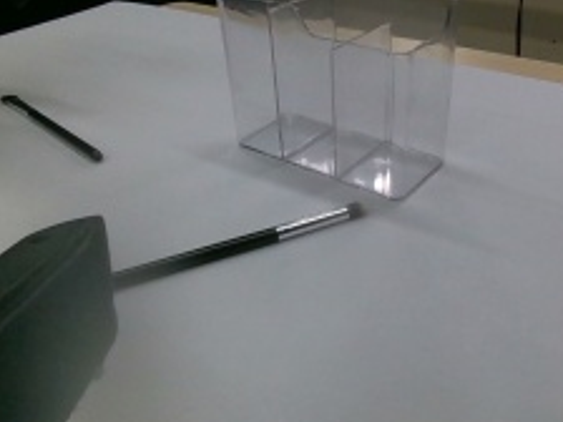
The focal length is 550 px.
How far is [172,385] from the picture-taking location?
21.3 centimetres

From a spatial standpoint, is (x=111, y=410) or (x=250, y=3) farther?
(x=250, y=3)

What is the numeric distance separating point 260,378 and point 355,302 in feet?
0.18

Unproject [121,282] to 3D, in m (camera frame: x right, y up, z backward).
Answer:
(-0.073, -0.033, -0.260)

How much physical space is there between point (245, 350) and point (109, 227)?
121 millimetres

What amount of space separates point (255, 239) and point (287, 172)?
0.239 ft

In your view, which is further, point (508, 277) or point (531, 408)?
point (508, 277)

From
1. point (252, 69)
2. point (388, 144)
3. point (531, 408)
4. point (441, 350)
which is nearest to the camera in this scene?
point (531, 408)

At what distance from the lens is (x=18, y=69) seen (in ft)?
1.73

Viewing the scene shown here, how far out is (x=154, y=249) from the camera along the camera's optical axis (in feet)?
0.93

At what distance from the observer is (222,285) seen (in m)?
0.26

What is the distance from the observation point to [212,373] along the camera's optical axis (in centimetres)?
21.6

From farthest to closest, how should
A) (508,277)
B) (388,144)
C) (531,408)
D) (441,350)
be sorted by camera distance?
(388,144)
(508,277)
(441,350)
(531,408)

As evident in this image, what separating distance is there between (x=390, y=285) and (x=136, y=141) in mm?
218

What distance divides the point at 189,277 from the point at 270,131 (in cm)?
11.6

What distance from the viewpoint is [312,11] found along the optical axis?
1.038 feet

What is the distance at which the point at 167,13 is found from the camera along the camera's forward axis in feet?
2.15

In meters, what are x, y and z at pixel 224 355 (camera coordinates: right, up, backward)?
(-0.022, -0.058, -0.223)

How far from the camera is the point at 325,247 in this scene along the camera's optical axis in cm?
27.3

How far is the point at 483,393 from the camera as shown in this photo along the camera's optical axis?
195 millimetres

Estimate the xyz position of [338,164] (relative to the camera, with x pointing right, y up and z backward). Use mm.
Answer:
(33, 27, -313)

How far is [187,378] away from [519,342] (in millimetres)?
131

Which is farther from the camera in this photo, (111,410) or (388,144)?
(388,144)
